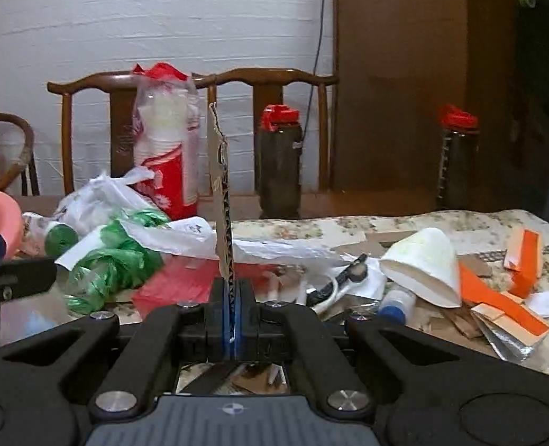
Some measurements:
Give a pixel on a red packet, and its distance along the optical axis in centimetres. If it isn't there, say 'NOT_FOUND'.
(180,288), 34.5 centimetres
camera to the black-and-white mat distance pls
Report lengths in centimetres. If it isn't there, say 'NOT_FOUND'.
NOT_FOUND
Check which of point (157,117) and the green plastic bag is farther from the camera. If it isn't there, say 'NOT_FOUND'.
point (157,117)
